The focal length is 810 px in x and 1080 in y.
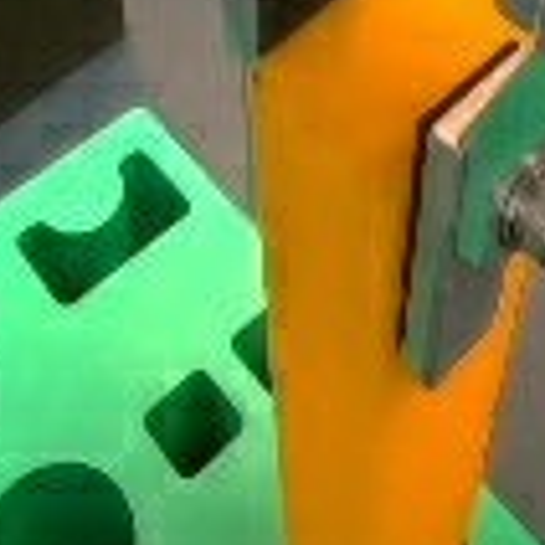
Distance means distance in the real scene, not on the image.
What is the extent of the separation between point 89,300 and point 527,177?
22.2 centimetres

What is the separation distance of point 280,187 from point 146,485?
0.147 meters

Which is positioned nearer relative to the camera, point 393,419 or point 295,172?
point 295,172

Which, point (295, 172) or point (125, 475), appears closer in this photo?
point (295, 172)

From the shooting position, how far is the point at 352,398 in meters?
0.157

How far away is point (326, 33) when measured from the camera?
139mm

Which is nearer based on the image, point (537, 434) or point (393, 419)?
point (393, 419)

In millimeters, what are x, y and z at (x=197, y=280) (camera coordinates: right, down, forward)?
(-28, 3, 313)

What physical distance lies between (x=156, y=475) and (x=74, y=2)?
9.61 inches

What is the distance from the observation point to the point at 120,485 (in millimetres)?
266

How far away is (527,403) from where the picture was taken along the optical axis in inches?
13.32

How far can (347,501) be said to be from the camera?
0.179 metres

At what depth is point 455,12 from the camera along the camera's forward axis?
142mm

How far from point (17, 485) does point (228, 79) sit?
0.234 meters

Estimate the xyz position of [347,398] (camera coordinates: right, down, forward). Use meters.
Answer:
(0.015, 0.019, 0.158)

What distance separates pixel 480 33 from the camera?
14.0 cm

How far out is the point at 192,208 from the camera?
33.3cm

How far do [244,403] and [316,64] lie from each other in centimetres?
16.0

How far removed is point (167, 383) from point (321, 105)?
17.2 cm

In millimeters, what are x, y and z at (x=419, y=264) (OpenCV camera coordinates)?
(24, -1, 132)

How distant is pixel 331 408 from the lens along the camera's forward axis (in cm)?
16.5

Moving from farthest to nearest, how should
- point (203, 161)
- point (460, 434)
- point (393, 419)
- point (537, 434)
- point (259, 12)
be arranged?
point (203, 161) > point (537, 434) > point (460, 434) > point (393, 419) > point (259, 12)

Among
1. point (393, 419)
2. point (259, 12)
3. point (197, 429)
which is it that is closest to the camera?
point (259, 12)
